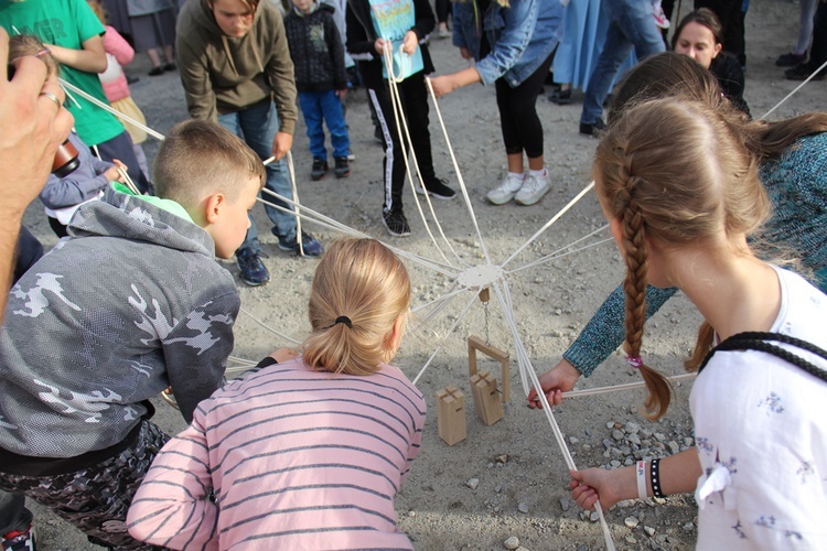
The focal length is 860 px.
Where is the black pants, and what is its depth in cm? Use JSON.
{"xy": [391, 136], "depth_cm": 321.1}
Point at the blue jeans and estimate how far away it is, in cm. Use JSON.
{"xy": [277, 173], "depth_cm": 307.8}
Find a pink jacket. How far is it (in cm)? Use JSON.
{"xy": [114, 67], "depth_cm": 366.3}
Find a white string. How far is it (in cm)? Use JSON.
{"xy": [110, 110], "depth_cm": 240.5}
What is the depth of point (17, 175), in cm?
148.9
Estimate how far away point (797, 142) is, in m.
1.805
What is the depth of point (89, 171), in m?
2.635
